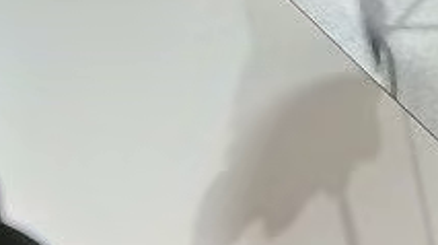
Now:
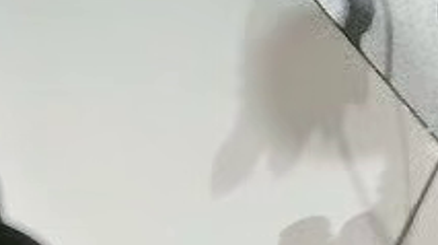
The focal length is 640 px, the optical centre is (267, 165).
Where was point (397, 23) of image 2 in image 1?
[435, 73]
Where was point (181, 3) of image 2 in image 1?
[232, 72]
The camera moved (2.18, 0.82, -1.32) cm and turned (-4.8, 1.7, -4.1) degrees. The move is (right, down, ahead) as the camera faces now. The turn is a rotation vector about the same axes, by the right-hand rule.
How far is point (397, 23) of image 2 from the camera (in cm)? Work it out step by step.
Match in image 1: (435, 73)
Lens distortion: small
With the camera's turn undone = (435, 73) rotated by (4.8, -1.7, 4.1) degrees = (425, 30)
Parallax in x = 425 - 397 = 28 px
Pixels from centre = 425 - 267 = 158 px
Depth = (focal length · move right - pixels from centre · move ahead) / parallax = (640 · 2.18 - 158 · (-1.32)) / 28 = (1395.2 - (-208.56)) / 28 = 1603.76 / 28 = 57.3 cm
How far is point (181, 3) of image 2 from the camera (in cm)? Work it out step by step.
Match in image 1: (232, 72)
Lens distortion: small
With the camera's turn undone = (232, 72) rotated by (4.8, -1.7, 4.1) degrees = (221, 13)
Parallax in x = 221 - 181 = 40 px
Pixels from centre = 221 - 267 = -46 px
Depth = (focal length · move right - pixels from centre · move ahead) / parallax = (640 · 2.18 - (-46) · (-1.32)) / 40 = (1395.2 - 60.72) / 40 = 1334.48 / 40 = 33.4 cm
